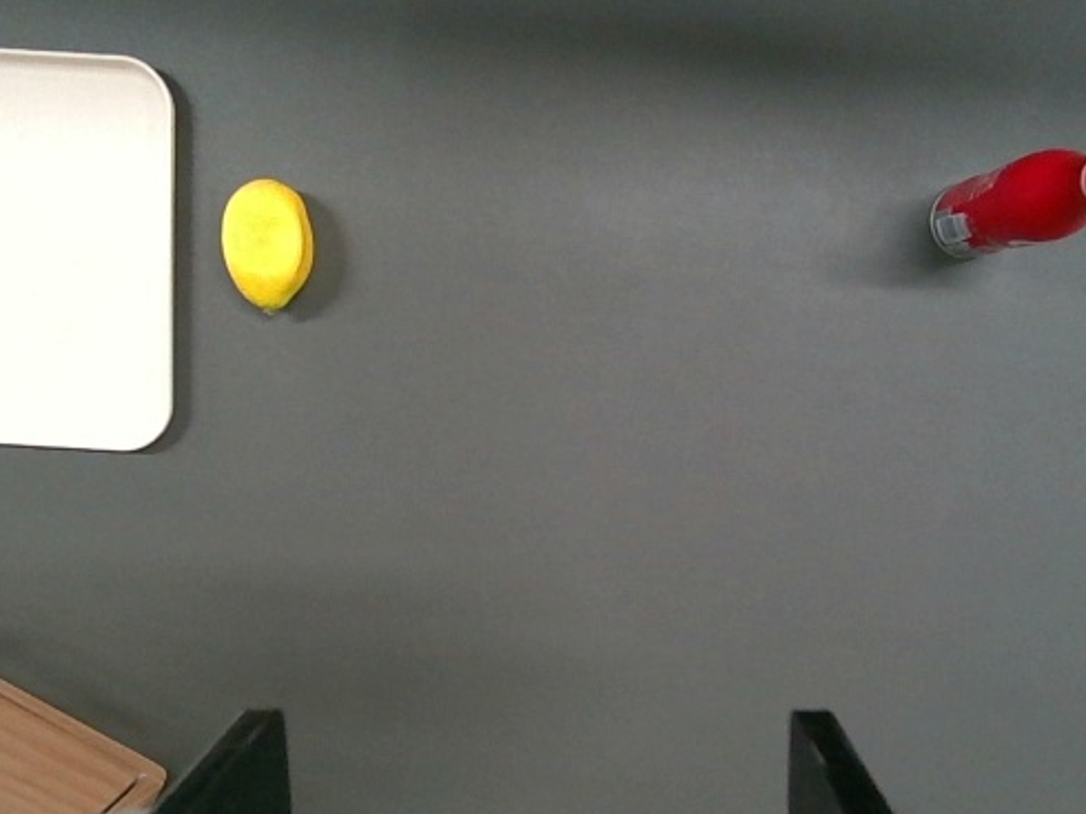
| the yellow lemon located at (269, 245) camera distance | 22.1 inches. |
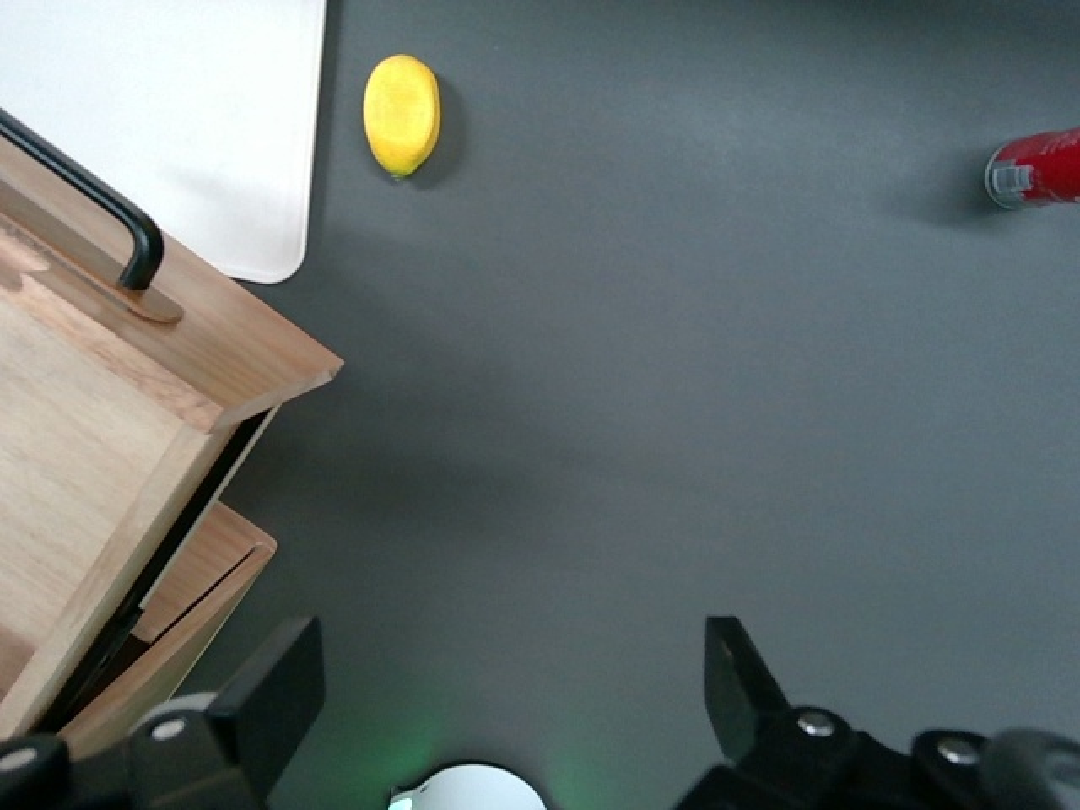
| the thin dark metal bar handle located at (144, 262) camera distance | 11.5 inches. |
